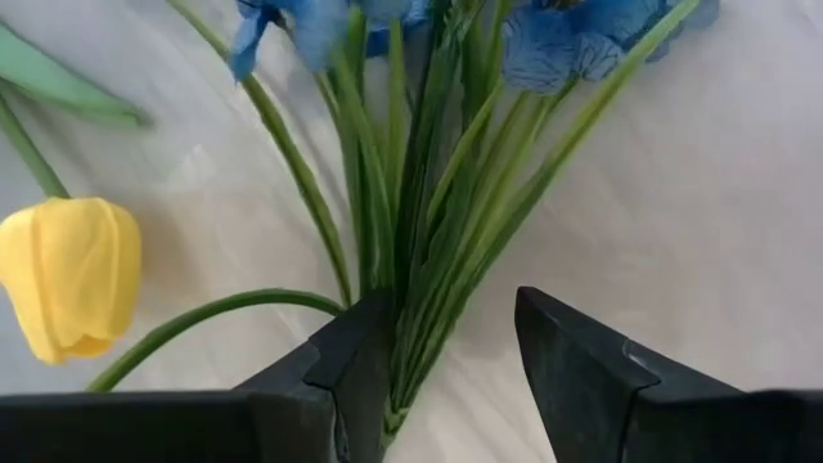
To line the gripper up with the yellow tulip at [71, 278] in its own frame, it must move 0.01 meters up.
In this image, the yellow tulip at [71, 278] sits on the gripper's left.
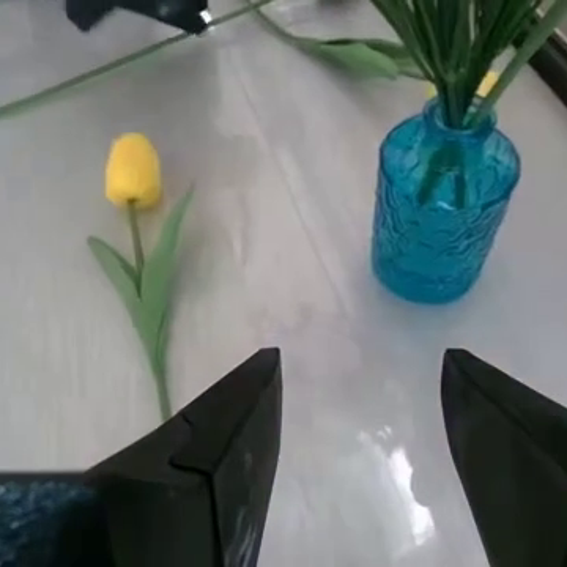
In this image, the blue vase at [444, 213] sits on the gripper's right.
